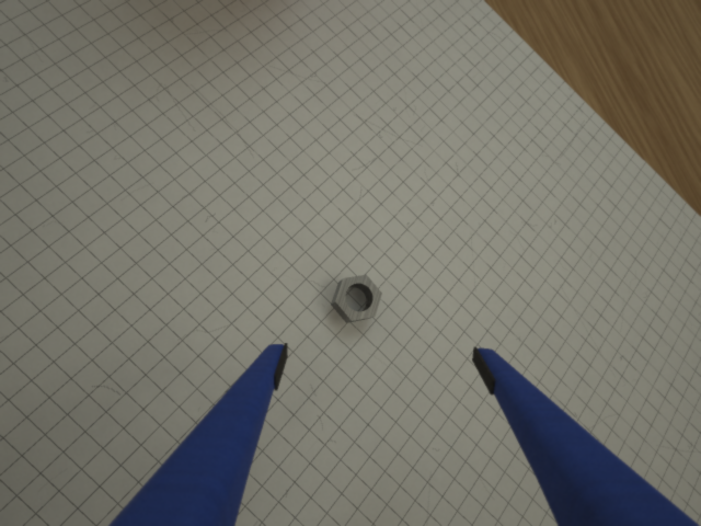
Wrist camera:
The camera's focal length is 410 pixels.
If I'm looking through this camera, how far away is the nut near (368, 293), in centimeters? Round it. 19 centimeters from the camera.
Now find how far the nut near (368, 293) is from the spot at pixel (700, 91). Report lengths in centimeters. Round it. That's roughly 30 centimeters.
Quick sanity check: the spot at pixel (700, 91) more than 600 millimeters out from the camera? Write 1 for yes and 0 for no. 0
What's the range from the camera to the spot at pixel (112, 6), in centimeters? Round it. Roughly 20 centimeters from the viewpoint.
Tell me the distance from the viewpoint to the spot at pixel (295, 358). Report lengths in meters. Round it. Estimated at 0.18 meters.
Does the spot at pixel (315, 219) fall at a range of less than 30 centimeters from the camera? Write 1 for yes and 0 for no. 1
